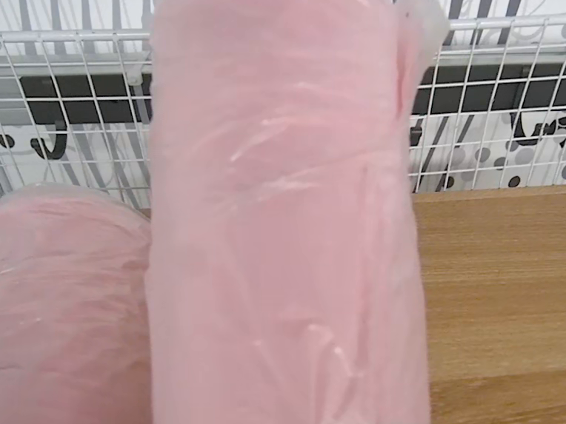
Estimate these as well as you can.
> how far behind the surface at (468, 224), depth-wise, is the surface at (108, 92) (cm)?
9.1
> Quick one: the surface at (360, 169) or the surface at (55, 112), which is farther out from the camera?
surface at (55, 112)
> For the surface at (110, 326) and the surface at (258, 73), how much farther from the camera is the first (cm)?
3.2
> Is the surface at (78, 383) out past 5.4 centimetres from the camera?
Yes.
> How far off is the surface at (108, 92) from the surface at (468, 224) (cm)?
21.3
